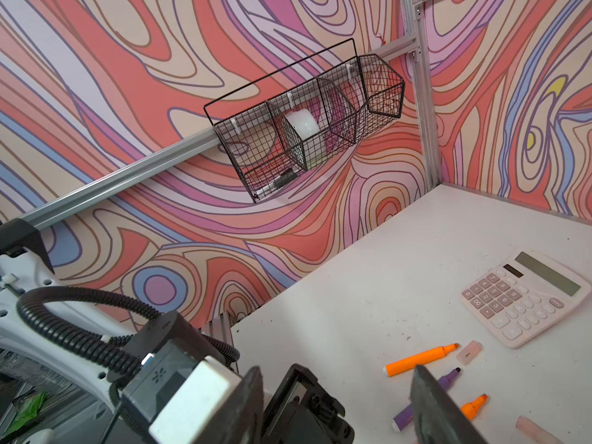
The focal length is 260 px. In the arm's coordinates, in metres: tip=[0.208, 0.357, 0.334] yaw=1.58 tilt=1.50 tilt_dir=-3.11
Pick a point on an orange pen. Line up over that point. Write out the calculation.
Orange pen: pixel (434, 354)
Where the gripper would land: below the picture
Gap right in the picture ≈ 0.069 m
Gap up in the picture ≈ 0.197 m
Picture right, in the arm's axes = (cos(yaw), sin(yaw)) = (cos(1.58), sin(1.58)) = (-0.009, 1.000)
Picture up, in the arm's axes = (-sin(yaw), cos(yaw)) = (-1.000, -0.009)
Move = gap right × picture right + gap up × picture up = 0.069 × (-0.009, 1.000) + 0.197 × (-1.000, -0.009) = (-0.198, 0.067) m
New position = tip + move = (0.208, 0.357) + (-0.198, 0.067) = (0.010, 0.424) m
Distance to move = √((-0.198)² + 0.067²) = 0.209 m
Lined up to begin with (within 0.02 m)? 0.209 ≥ 0.02, so no
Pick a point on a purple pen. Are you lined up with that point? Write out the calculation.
Purple pen: pixel (403, 419)
Where the gripper would land: below the picture
Gap right in the picture ≈ 0.001 m
Gap up in the picture ≈ 0.124 m
Picture right, in the arm's axes = (cos(yaw), sin(yaw)) = (cos(1.58), sin(1.58)) = (-0.009, 1.000)
Picture up, in the arm's axes = (-sin(yaw), cos(yaw)) = (-1.000, -0.009)
Move = gap right × picture right + gap up × picture up = 0.001 × (-0.009, 1.000) + 0.124 × (-1.000, -0.009) = (-0.124, 0.000) m
New position = tip + move = (0.208, 0.357) + (-0.124, 0.000) = (0.084, 0.357) m
Distance to move = √((-0.124)² + 0.000²) = 0.124 m
Lined up (within 0.02 m)? 0.124 ≥ 0.02, so no
